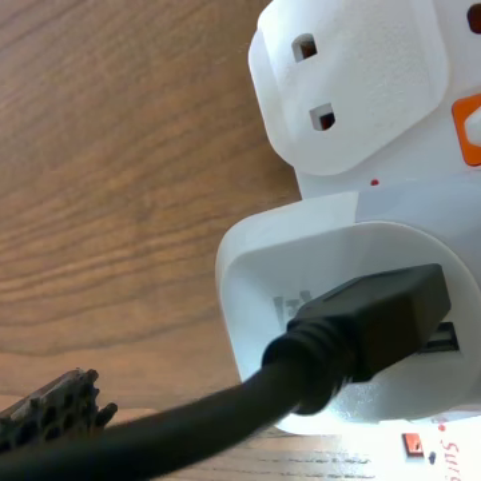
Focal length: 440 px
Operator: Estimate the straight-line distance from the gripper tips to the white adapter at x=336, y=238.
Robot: about 40 millimeters
